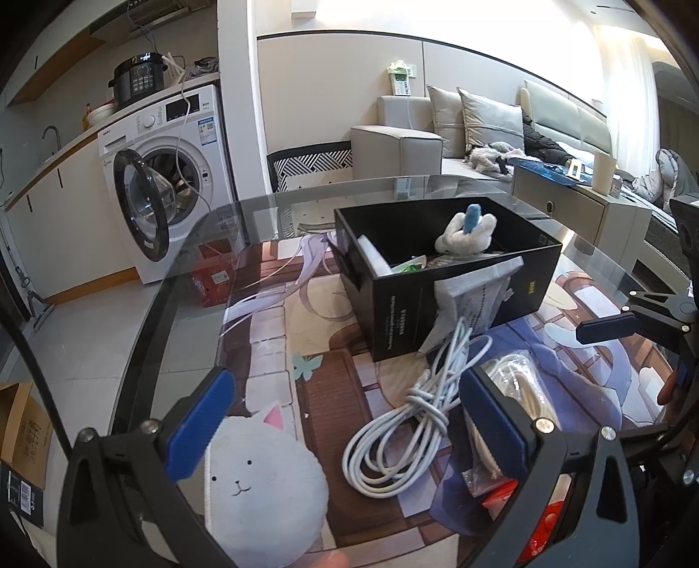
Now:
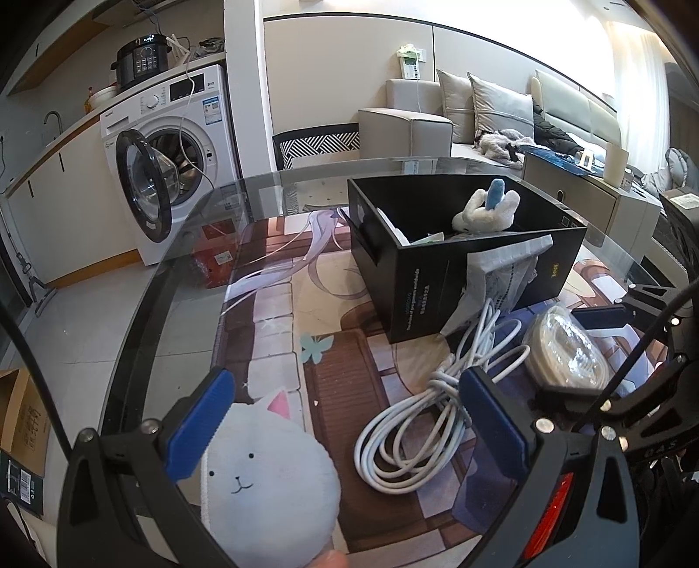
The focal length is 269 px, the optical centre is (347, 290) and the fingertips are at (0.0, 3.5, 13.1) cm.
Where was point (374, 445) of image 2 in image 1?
[360, 454]
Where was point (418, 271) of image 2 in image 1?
[394, 298]
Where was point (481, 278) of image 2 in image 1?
[450, 302]
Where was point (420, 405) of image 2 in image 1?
[401, 417]
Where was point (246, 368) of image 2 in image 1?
[243, 385]
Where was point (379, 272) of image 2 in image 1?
[362, 297]
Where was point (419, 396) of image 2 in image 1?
[399, 409]
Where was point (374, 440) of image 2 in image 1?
[360, 449]
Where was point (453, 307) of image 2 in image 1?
[429, 327]
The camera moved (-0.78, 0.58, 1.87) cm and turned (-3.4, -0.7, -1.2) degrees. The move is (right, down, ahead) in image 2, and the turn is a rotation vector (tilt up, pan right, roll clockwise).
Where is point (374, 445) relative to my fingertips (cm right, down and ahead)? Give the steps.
In image 1: (360, 454)
Lens distortion: too large to triangulate
Estimated depth ≈ 11.7 cm
Right of the camera ≈ 1.3 cm
Down from the camera ≈ 7.7 cm
Offset = (right, down, depth) − fingertips = (1.3, 7.7, 11.7) − (0.0, 3.5, 13.1) = (1.3, 4.2, -1.4) cm
Between the fingers? no
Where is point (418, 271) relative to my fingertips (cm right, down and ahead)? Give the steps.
In image 1: (394, 298)
Lens distortion: small
Corrected for the turn = (394, 298) rotated by (3.4, 0.7, 1.2) degrees = (397, 283)
Shift in x = 397 − 418 = -21 px
Pixels from centre = 397 − 347 = 50 px
Depth = (focal length × move right − pixels from centre × move ahead) ÷ shift = (269 × (-0.78) − 50 × 1.87) ÷ (-21) = (-209.82 − 93.5) ÷ (-21) = -303.32 ÷ (-21) = 14.4 cm
Right of the camera = (x − centre x) × depth ÷ focal length = (418 − 347) × 14.4 ÷ 269 = 3.8 cm
Down from the camera = (y − centre y) × depth ÷ focal length = (271 − 290) × 14.4 ÷ 269 = -1.0 cm
Offset = (right, down, depth) − fingertips = (3.8, -1.0, 14.4) − (0.0, 3.5, 13.1) = (3.8, -4.5, 1.3) cm
Between the fingers? no
